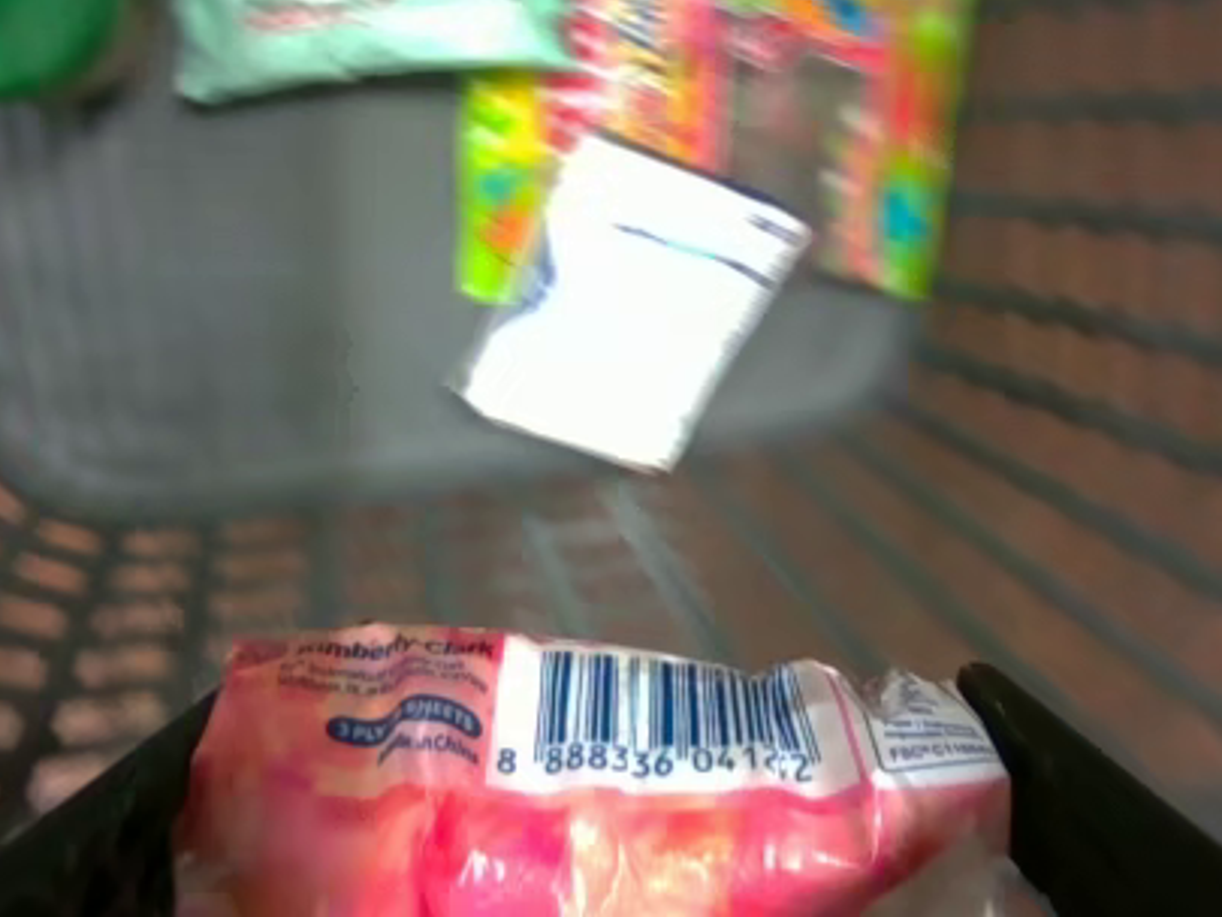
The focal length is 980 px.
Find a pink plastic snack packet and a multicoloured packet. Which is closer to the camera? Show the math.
Pink plastic snack packet: pixel (448, 770), depth ≈ 7.0 cm
Multicoloured packet: pixel (770, 61), depth ≈ 34.3 cm
Compare the depths: 7.0 < 34.3
Closer: pink plastic snack packet
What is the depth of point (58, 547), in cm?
30.9
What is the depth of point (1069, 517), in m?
0.319
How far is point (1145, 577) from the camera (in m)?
0.288
